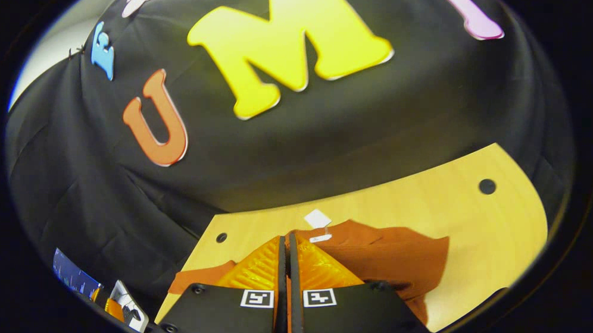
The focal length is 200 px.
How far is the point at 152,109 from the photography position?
0.44 m

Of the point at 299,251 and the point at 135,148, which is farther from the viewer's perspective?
the point at 135,148

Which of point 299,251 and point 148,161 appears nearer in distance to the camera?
point 299,251

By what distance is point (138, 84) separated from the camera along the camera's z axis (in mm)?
396

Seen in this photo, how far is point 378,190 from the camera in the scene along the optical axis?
478mm

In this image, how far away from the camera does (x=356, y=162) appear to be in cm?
44.7

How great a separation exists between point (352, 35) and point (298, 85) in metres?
0.16

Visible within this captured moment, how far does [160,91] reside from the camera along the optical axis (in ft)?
1.32

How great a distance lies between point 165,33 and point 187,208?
0.85 m

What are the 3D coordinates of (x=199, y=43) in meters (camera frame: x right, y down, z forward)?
(-0.225, -0.327, 0.314)

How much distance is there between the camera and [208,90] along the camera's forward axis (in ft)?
1.26

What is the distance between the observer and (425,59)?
0.26m

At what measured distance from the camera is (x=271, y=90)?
36.6 cm

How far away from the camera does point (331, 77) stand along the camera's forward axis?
330mm

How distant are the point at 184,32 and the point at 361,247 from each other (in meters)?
0.71

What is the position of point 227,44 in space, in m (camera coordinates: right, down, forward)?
(-0.148, -0.300, 0.313)

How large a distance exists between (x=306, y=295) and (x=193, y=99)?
1.651 ft

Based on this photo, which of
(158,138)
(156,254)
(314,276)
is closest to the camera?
(314,276)

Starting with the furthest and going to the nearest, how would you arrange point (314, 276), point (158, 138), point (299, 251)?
1. point (158, 138)
2. point (299, 251)
3. point (314, 276)

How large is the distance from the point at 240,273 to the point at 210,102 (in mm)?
438

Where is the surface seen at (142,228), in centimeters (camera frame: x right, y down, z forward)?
(-75.4, 36.9, 66.8)

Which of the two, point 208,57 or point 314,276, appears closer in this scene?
point 314,276

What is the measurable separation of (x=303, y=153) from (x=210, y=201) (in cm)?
43.9
